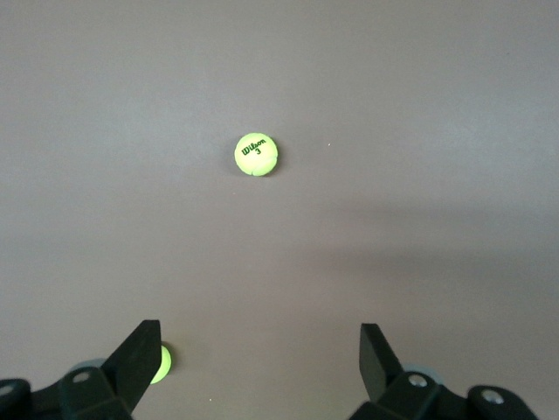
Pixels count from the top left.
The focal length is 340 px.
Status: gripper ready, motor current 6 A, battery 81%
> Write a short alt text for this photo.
Tennis balls on a plain grey floor
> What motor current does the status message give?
The motor current is given as 6 A.
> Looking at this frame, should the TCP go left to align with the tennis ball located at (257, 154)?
Yep
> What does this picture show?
A yellow-green tennis ball sits on a smooth grey surface, with another partly hidden behind the left of two black gripper fingers at the bottom.
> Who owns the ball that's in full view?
I can't tell from the photo who owns it.
